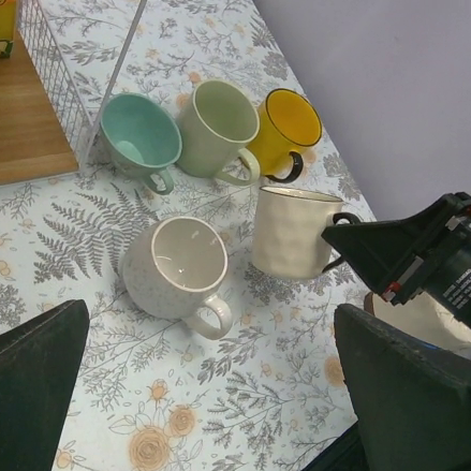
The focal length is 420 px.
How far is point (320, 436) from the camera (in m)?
0.49
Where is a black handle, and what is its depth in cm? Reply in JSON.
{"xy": [349, 217], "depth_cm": 41.5}
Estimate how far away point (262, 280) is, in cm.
53.0
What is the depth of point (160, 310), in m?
0.40
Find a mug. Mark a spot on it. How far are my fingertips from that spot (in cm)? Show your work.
Where the fingertips would meet: pixel (209, 312), depth ≈ 14.9 cm
Mug: pixel (175, 262), depth ≈ 44.9 cm
Forward = object depth - fingertip depth = 44.9 - 14.9 = 30.0 cm
Right of the fingertips ≈ -3.9 cm
Down from the fingertips ≈ -1.7 cm
Distance = √(forward² + right² + down²) = √(30.0² + (-3.9)² + (-1.7)²) = 30.3 cm
